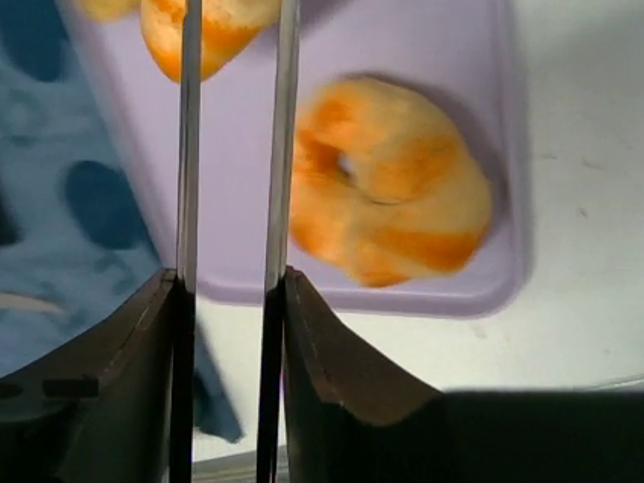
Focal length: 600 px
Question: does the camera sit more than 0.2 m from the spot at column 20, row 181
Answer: Yes

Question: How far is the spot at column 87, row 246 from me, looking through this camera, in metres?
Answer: It's 0.428 m away.

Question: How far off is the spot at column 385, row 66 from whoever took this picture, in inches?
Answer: 11.2 in.

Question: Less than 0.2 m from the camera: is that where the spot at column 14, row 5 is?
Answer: No

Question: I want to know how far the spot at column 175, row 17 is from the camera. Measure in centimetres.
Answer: Roughly 20.8 cm from the viewpoint.

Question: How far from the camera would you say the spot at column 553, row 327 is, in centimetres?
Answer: It's about 34.2 cm away.

